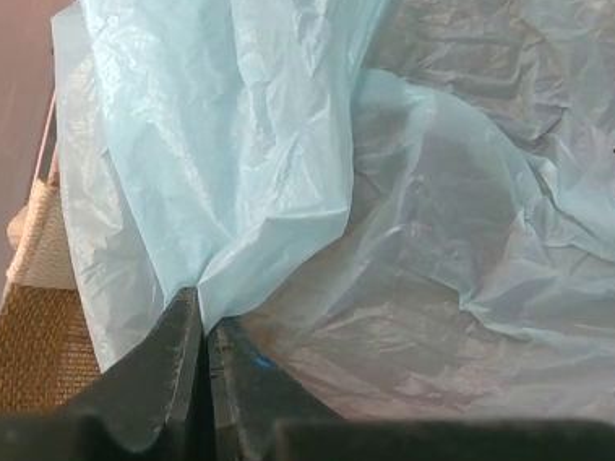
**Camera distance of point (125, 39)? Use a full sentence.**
Point (125, 39) is at a depth of 14.6 cm.

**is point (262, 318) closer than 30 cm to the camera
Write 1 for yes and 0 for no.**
1

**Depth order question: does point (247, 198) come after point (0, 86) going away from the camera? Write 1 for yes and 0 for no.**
0

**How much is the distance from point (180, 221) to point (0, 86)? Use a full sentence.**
Between point (180, 221) and point (0, 86), the distance is 61.3 cm.

